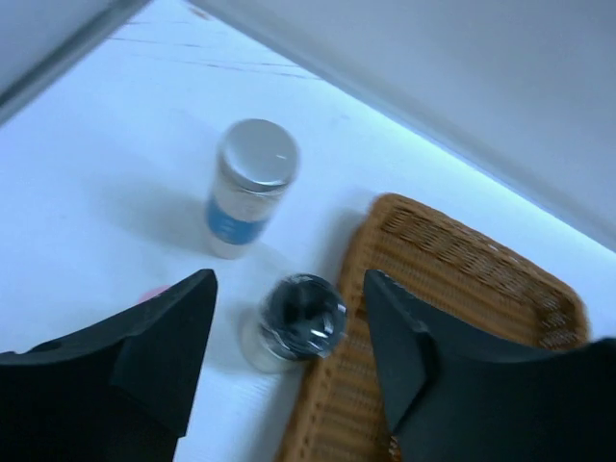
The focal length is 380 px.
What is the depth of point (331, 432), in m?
0.340
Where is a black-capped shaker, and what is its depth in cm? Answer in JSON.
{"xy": [295, 322], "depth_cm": 26.6}
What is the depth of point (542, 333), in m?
0.457
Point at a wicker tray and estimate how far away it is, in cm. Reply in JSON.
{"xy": [462, 308], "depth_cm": 44.4}
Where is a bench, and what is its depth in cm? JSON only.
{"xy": [96, 173], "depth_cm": 37.7}
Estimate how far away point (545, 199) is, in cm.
59.4
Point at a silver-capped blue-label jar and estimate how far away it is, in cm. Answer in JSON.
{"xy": [252, 188], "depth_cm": 26.3}
